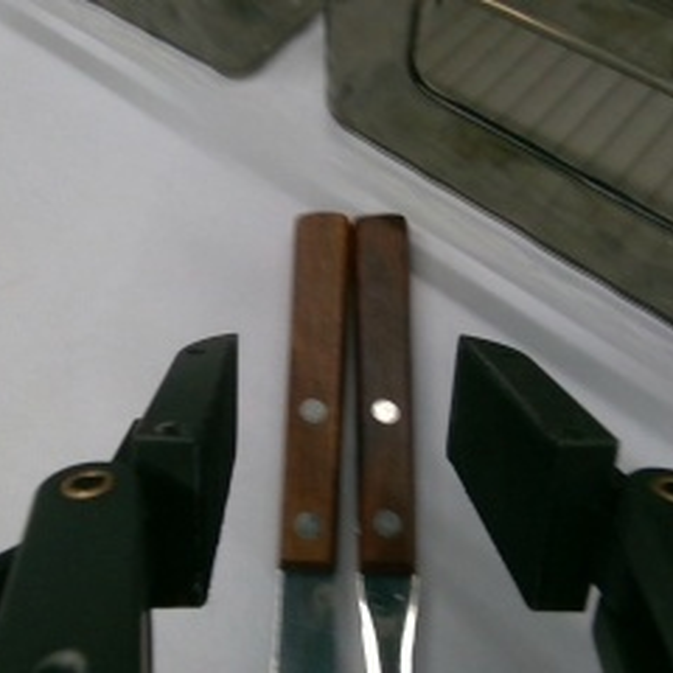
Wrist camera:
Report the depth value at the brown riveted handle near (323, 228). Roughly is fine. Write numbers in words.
Seventeen centimetres

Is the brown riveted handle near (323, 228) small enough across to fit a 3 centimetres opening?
Yep

